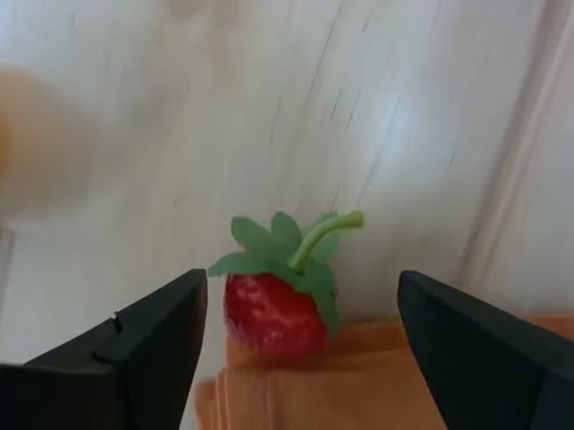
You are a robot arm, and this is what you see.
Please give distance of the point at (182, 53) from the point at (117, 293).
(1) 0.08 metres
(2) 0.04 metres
(1) 0.08 metres
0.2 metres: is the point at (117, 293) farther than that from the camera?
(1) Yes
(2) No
(2) No
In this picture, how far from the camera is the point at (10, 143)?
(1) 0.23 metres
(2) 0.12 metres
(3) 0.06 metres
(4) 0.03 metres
(2) 0.12 metres
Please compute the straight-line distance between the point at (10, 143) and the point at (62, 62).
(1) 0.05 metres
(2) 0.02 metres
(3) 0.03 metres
(3) 0.03 metres
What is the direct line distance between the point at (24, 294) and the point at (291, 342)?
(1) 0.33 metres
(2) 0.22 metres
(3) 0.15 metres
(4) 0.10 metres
(4) 0.10 metres
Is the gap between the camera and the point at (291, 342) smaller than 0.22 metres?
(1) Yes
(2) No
(1) Yes
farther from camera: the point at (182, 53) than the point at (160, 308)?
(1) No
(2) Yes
(2) Yes
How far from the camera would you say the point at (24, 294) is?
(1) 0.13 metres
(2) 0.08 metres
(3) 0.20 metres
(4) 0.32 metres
(1) 0.13 metres
